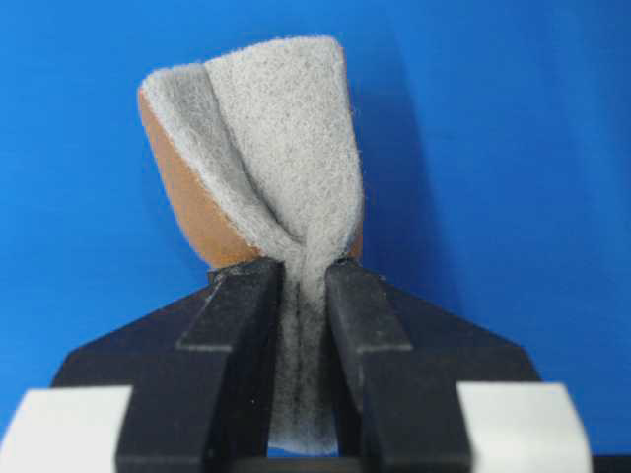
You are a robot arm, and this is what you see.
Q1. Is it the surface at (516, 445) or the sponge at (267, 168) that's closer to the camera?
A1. the surface at (516, 445)

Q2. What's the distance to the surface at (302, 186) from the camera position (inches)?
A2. 6.0 in

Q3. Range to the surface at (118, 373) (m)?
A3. 0.076 m

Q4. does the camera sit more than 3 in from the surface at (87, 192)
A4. yes

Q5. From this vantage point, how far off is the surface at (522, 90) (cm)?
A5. 19.8 cm

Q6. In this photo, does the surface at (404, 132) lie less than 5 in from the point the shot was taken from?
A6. no

